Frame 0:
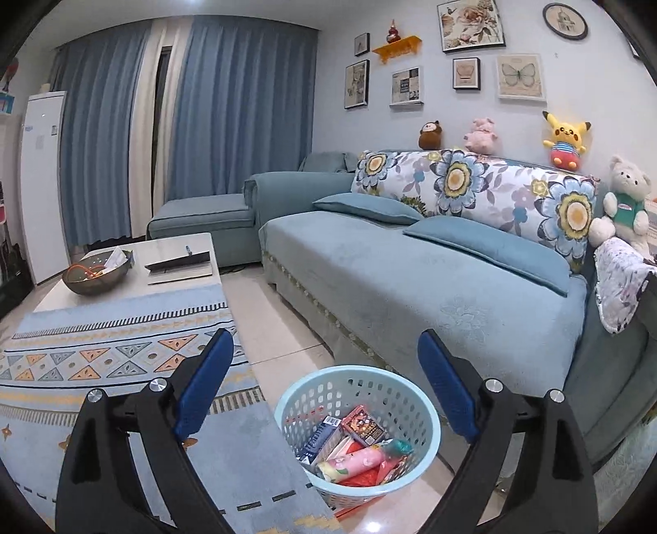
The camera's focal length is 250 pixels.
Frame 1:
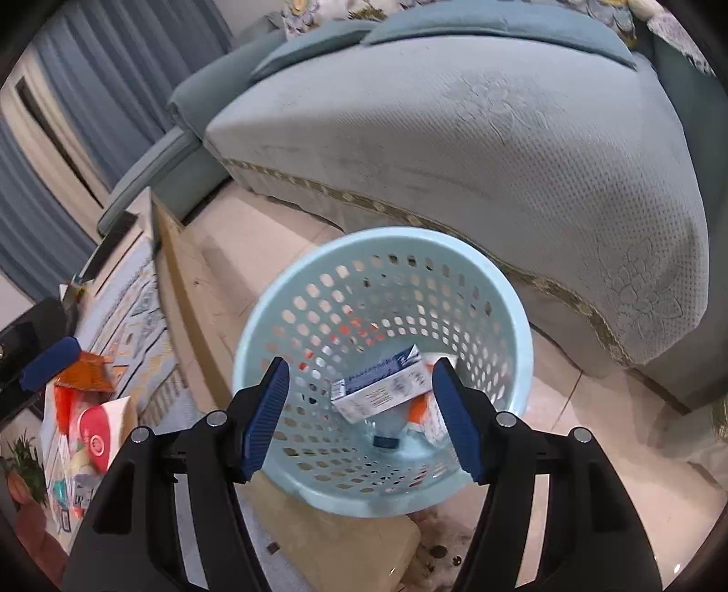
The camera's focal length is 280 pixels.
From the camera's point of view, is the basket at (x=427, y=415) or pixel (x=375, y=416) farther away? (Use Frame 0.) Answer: Pixel (x=375, y=416).
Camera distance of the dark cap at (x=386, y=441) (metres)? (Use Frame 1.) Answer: 0.4 m.
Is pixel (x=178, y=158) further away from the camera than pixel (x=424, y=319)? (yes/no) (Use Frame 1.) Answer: Yes.
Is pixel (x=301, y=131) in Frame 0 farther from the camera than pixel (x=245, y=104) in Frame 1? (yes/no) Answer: Yes.
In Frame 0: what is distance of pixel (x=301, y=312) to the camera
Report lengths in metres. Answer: 1.1 m.
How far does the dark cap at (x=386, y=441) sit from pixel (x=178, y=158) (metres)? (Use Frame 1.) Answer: 1.5 m.
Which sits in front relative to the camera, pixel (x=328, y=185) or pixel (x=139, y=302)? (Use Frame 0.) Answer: Pixel (x=139, y=302).
